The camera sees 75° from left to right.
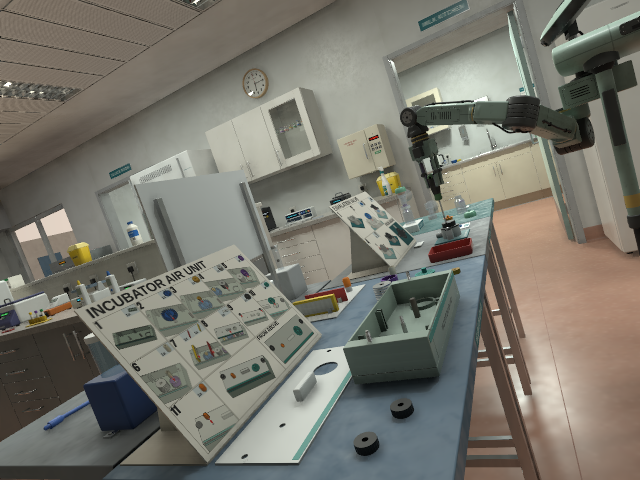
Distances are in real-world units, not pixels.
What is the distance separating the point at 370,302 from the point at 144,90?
4.400 m

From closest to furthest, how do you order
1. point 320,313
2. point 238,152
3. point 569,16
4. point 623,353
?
point 320,313
point 569,16
point 623,353
point 238,152

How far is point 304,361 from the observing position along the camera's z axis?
2.759 ft

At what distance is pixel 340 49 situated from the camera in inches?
158.15

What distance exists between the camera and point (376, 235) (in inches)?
58.76

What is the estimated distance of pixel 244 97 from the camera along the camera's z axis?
4.540 metres

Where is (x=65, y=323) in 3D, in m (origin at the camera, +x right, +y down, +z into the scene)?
(-1.428, 0.469, 2.328)

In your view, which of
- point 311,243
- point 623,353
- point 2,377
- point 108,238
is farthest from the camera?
point 108,238

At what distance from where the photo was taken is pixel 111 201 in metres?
5.901

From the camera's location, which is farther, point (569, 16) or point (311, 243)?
point (311, 243)

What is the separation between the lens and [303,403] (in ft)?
2.193

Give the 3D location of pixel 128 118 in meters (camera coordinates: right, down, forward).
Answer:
(-2.421, -1.536, 5.246)

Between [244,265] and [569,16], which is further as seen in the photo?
[569,16]

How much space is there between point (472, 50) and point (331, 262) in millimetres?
4748

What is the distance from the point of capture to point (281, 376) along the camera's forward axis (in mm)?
791

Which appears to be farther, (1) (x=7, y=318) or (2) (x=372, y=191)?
(2) (x=372, y=191)

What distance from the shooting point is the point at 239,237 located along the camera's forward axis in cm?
117.1

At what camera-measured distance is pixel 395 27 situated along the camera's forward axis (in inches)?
148.78

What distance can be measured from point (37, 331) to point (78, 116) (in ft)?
10.204

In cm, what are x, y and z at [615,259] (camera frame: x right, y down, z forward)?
(213.0, 14.1, 299.0)

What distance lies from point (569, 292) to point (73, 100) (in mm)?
4716

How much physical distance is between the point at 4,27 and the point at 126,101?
1.988m

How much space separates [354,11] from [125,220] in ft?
15.649
